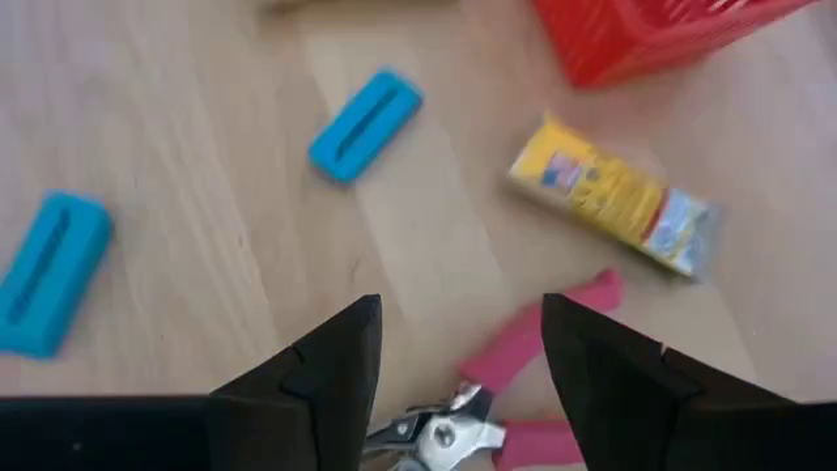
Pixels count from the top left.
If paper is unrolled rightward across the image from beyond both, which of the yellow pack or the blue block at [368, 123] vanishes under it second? The yellow pack
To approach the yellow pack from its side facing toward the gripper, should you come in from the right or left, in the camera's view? Left
